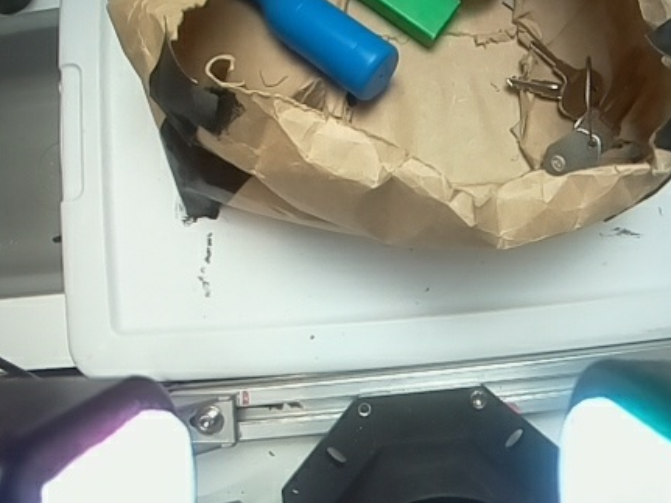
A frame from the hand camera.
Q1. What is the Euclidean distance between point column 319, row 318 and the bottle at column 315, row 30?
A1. Approx. 6.0 inches.

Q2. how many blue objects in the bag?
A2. Just one.

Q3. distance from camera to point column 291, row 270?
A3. Approx. 11.3 inches.

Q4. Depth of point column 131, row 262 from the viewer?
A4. Approx. 11.6 inches.

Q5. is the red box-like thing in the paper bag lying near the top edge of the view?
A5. The box-like thing near the top edge is green, not red.

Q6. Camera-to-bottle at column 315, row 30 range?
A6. Approx. 10.2 inches.

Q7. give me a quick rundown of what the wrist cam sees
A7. A crumpled brown paper bag with torn edges and black patches sits open on a white plastic surface, holding a blue bottle-like object, something bright green and some keys. Below it runs a metal rail with a black bracket-like part in front. Two brightly glowing shapes, likely the gripper's fingertips, show at the bottom corners.

